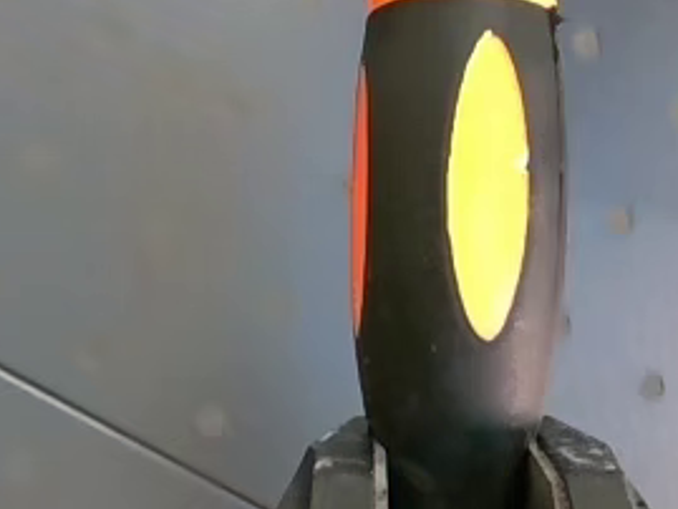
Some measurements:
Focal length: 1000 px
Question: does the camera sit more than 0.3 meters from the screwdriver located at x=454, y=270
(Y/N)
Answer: N.

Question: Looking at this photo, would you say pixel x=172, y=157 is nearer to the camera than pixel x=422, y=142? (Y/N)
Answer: N.

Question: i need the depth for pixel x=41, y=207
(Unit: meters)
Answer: 0.181 meters.

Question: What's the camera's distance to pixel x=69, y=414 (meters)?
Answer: 0.180 meters.

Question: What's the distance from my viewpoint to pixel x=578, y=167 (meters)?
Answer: 0.199 meters.

